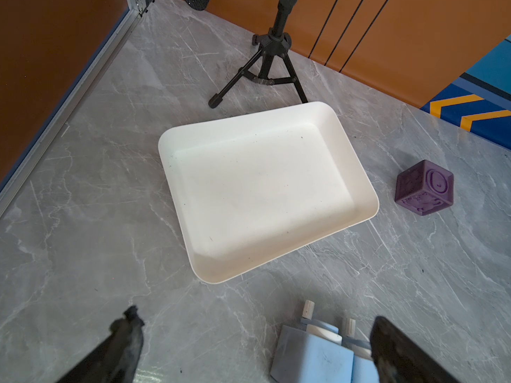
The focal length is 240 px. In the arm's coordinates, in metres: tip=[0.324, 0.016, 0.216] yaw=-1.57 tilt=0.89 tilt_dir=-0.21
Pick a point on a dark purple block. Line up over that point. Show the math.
Dark purple block: at (424, 192)
Where the gripper would land: (215, 312)
Offset right in the image: about 0.297 m
Offset up in the image: about 0.155 m
Image right, in the arm's axes = (cos(yaw), sin(yaw)) = (cos(-1.57), sin(-1.57)) = (0.001, -1.000)
Image up, in the arm's axes = (-sin(yaw), cos(yaw)) = (1.000, 0.001)
Move = offset right * image right + offset up * image up = 0.297 * (0.001, -1.000) + 0.155 * (1.000, 0.001) = (0.155, -0.297) m
Target = tip + move = (0.324, 0.016) + (0.155, -0.297) = (0.479, -0.281) m
Distance to move = sqrt(0.155^2 + (-0.297)^2) = 0.335 m
Lined up to begin with (within 0.02 m)? 0.335 >= 0.02, so no
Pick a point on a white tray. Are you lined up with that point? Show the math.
White tray: at (269, 183)
Where the gripper would land: (215, 312)
Offset right in the image: about 0.067 m
Offset up in the image: about 0.163 m
Image right, in the arm's axes = (cos(yaw), sin(yaw)) = (cos(-1.57), sin(-1.57)) = (0.001, -1.000)
Image up, in the arm's axes = (-sin(yaw), cos(yaw)) = (1.000, 0.001)
Move = offset right * image right + offset up * image up = 0.067 * (0.001, -1.000) + 0.163 * (1.000, 0.001) = (0.163, -0.067) m
Target = tip + move = (0.324, 0.016) + (0.163, -0.067) = (0.487, -0.051) m
Distance to move = sqrt(0.163^2 + (-0.067)^2) = 0.176 m
Lined up (within 0.02 m)? 0.176 >= 0.02, so no
